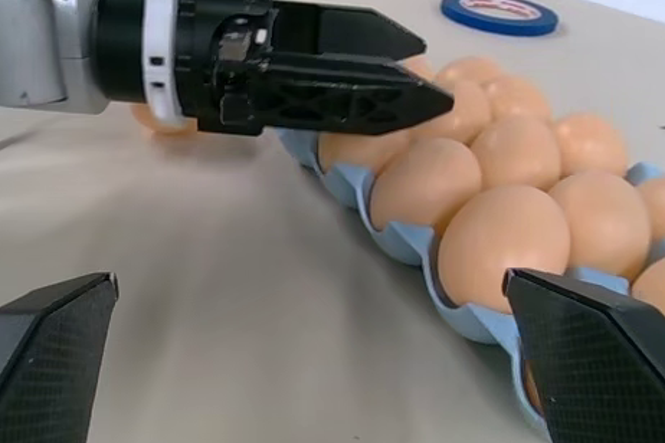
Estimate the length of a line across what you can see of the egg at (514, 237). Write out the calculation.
Actual size ≈ 5.1 cm
Opposite edges: (445, 291), (558, 204)
Size in the image = sqrt((558 - 445)^2 + (291 - 204)^2) = 143 px
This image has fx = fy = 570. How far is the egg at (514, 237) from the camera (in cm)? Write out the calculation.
Depth = focal length * actual size / size in the image = 570 * 5.1 / 143 = 20.3 cm
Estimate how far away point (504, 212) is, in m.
0.202
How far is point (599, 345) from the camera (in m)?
0.076
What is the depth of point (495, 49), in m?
0.520
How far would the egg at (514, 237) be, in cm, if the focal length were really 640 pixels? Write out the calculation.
Depth = focal length * actual size / size in the image = 640 * 5.1 / 143 = 22.8 cm
